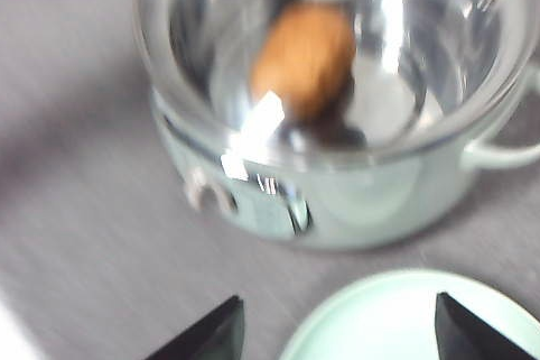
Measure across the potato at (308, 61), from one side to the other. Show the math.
Real span ≈ 6.0 cm
Opposite edges: (266, 40), (346, 80)
Span in the image = √((346 − 266)² + (80 − 40)²) = 89 px
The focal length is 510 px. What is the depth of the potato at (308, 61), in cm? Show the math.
Distance from the camera = focal length × real span / span in the image = 510 × 6.0 / 89 = 34.4 cm
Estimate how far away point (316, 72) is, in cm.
33.3
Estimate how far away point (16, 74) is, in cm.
46.2
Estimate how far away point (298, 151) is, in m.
0.265
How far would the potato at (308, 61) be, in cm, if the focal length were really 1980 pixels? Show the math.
Distance from the camera = focal length × real span / span in the image = 1980 × 6.0 / 89 = 133.5 cm
